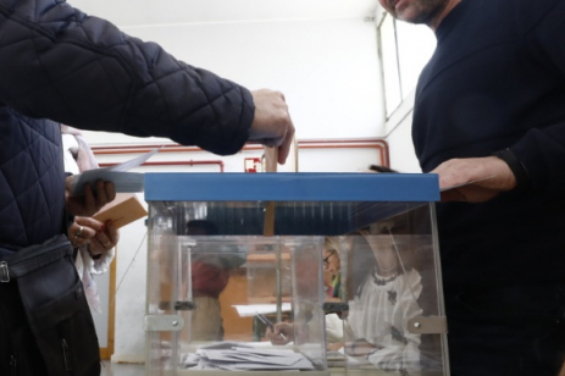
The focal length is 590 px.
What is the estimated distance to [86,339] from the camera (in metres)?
0.90

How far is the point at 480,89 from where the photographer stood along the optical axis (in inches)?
42.7

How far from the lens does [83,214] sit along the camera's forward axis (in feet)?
4.13

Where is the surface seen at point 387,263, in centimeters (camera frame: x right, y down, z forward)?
(14, 10, 85)

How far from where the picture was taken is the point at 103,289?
6779 mm

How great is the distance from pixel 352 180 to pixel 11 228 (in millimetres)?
483

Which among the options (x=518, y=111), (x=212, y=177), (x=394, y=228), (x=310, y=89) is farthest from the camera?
(x=310, y=89)

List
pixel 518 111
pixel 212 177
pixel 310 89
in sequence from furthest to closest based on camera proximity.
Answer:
pixel 310 89 → pixel 518 111 → pixel 212 177

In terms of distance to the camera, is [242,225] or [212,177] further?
[242,225]

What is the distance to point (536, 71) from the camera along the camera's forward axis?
106cm

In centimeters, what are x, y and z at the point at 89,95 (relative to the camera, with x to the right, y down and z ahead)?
(-23, -11, 67)

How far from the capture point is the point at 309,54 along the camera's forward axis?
267 inches

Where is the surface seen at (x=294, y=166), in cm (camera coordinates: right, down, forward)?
(1, -3, 92)

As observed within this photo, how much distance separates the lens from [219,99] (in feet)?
2.48

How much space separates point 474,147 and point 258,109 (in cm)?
43

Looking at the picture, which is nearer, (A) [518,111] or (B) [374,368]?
(B) [374,368]

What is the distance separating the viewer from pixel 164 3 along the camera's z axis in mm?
6217

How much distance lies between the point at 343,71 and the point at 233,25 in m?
1.36

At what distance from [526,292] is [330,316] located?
287 millimetres

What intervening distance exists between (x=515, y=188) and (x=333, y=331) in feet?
1.16

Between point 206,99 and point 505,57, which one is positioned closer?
point 206,99

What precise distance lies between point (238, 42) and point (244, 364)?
622cm

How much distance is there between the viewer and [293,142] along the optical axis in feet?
3.02
